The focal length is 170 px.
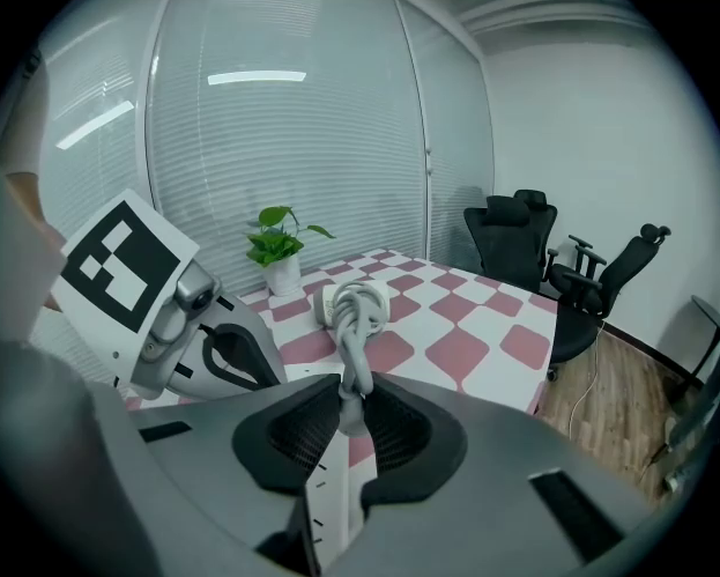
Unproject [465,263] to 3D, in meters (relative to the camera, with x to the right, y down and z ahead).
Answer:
(0.862, -0.206, 1.296)

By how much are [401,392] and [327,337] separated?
0.21m

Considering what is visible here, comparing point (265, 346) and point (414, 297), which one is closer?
point (265, 346)

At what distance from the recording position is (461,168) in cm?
89.3

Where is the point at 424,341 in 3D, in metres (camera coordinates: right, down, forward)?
(0.095, 0.078, 0.241)

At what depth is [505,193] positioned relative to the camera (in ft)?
4.18

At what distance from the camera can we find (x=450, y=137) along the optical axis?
753 mm

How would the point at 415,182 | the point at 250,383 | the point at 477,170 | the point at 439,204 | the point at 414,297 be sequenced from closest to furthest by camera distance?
the point at 250,383 → the point at 414,297 → the point at 415,182 → the point at 439,204 → the point at 477,170

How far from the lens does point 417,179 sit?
29.00 inches

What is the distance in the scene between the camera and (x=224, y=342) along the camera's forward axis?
0.14 m

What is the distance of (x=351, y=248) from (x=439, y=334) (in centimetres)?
50.6

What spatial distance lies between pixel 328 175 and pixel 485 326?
0.61m

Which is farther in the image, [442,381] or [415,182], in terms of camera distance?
[415,182]

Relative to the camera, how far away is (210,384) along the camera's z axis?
0.09 meters

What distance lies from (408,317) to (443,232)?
89.3 cm

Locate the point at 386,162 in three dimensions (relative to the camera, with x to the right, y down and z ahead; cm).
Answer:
(11.0, -51.5, 61.5)

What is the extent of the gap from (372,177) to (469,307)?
58.4cm

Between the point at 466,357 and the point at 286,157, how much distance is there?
649 mm

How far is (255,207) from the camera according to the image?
0.44 metres

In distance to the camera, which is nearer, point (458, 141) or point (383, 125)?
point (383, 125)

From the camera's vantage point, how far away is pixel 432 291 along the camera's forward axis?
1.186ft

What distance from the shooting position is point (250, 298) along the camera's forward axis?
0.42 meters

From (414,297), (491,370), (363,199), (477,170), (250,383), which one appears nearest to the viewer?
(250,383)
